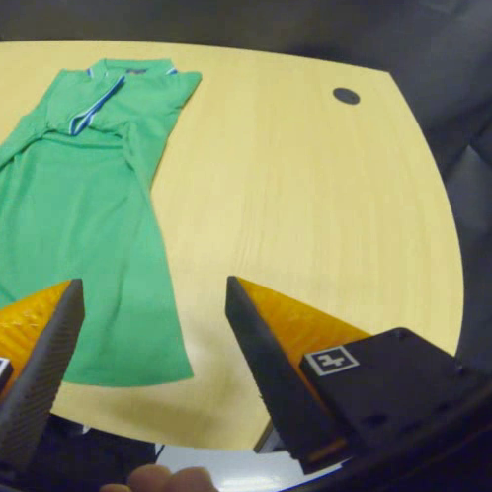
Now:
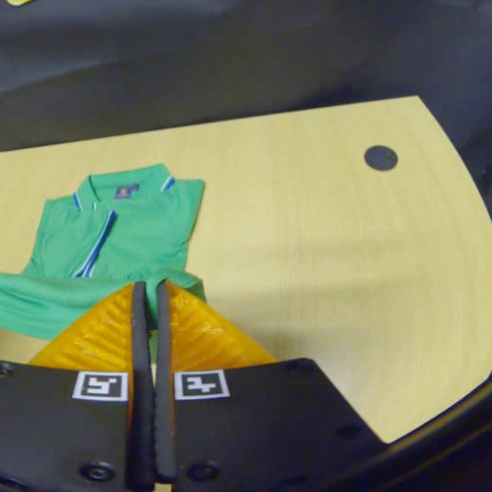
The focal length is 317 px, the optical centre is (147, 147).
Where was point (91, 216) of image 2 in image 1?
[101, 81]
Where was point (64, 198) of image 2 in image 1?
[78, 71]
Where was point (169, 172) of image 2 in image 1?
[173, 65]
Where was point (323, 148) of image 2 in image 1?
[298, 78]
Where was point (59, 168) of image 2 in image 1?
[75, 55]
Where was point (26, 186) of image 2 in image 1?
[39, 65]
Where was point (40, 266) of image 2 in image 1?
[44, 111]
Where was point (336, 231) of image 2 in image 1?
[298, 124]
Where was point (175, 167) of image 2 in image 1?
[178, 64]
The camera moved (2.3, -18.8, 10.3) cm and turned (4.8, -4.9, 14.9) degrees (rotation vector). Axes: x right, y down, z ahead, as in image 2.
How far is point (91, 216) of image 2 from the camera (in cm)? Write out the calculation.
Match in image 1: (101, 81)
Lens distortion: too large to triangulate
Depth: about 47.8 cm
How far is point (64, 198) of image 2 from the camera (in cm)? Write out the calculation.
Match in image 1: (78, 71)
Lens distortion: too large to triangulate
Depth: about 55.0 cm
